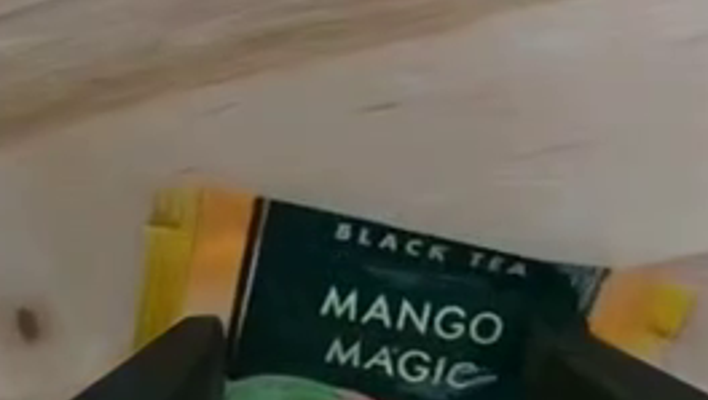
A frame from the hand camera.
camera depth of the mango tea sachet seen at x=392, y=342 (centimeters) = 10.2
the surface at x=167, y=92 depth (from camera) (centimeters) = 9.6
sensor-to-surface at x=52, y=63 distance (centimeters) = 9.4
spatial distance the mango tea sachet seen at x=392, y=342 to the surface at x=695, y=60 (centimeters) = 4.7
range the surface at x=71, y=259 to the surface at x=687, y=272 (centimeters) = 7.4
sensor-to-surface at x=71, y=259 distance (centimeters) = 10.1
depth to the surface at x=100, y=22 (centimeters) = 9.3
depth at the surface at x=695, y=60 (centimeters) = 10.0
